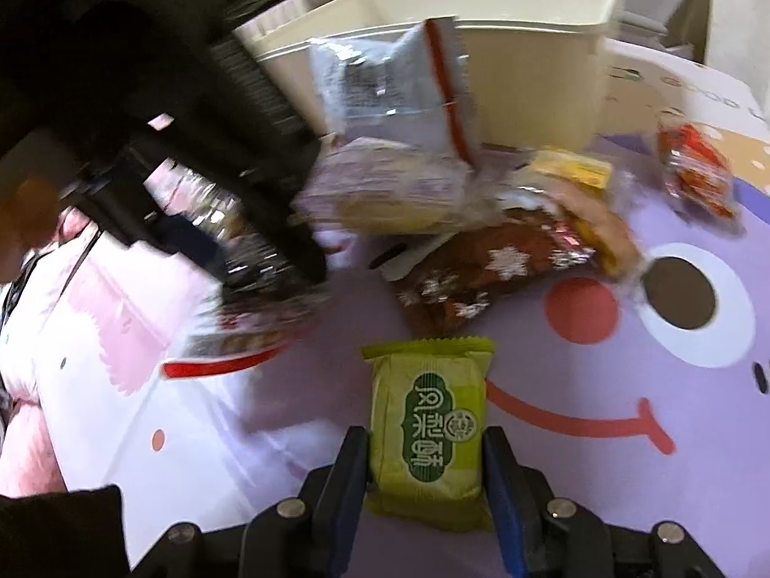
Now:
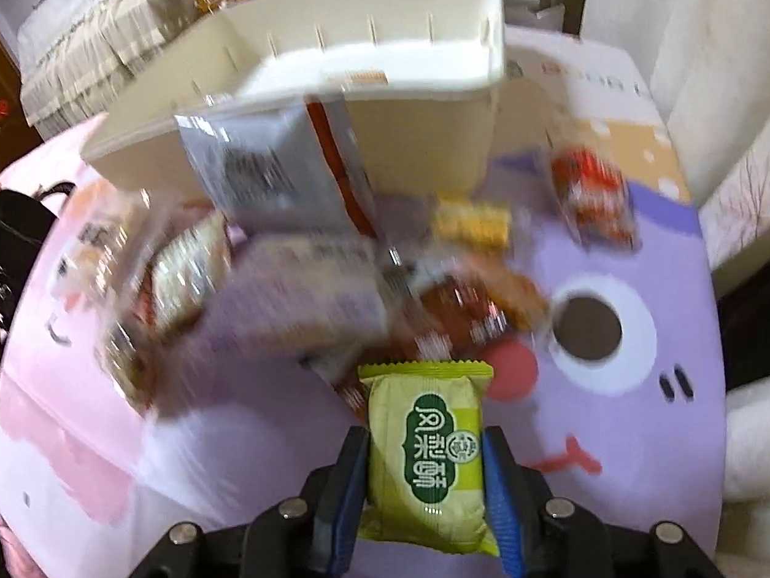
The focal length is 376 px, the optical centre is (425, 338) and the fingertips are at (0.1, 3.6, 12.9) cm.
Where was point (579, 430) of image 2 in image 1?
[657, 396]
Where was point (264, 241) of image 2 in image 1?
[364, 140]
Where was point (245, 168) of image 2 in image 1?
[360, 81]
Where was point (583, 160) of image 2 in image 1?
[687, 132]
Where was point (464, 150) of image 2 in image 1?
[568, 96]
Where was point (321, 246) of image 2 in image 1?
[417, 150]
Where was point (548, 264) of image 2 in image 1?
[645, 224]
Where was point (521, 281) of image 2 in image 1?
[615, 220]
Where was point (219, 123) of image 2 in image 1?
[344, 41]
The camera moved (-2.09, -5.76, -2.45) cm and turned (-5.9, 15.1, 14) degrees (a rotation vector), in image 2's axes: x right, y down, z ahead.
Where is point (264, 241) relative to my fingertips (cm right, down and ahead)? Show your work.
Same point in image 1: (364, 140)
Lens distortion: too large to triangulate
Estimated depth ≈ 17.8 cm
Right of the camera ≈ -8.4 cm
Down from the camera ≈ -5.1 cm
From the fingertips = (right, down, depth) - fingertips = (-8.4, -5.1, 17.8) - (0.1, 3.6, 12.9) = (-8.5, -8.7, 4.9) cm
Between the fingers? no
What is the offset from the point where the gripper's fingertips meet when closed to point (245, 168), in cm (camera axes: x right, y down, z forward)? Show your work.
Same point in image 1: (360, 81)
Lens distortion: too large to triangulate
Estimated depth ≈ 16.3 cm
Right of the camera ≈ -9.3 cm
Down from the camera ≈ -8.7 cm
From the fingertips = (right, down, depth) - fingertips = (-9.3, -8.7, 16.3) - (0.1, 3.6, 12.9) = (-9.4, -12.3, 3.4) cm
Between the fingers? no
